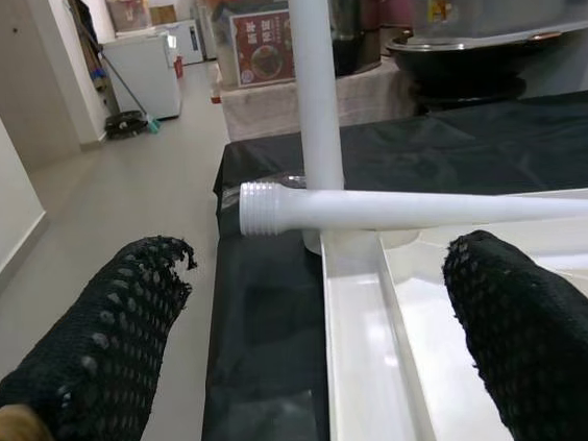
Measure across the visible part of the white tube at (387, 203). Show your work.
Actual span: about 28.0 cm
Edge pixels: (240, 209), (554, 198)
Apparent span = sqrt((554 - 240)^2 + (209 - 198)^2) = 314 px
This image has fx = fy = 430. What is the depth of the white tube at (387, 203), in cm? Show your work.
Depth = focal length * actual span / apparent span = 430 * 28.0 / 314 = 38.3 cm
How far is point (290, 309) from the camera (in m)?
0.36
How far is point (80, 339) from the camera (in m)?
0.07
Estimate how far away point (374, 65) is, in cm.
130.7
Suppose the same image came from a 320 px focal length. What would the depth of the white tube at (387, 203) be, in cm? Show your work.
Depth = focal length * actual span / apparent span = 320 * 28.0 / 314 = 28.5 cm
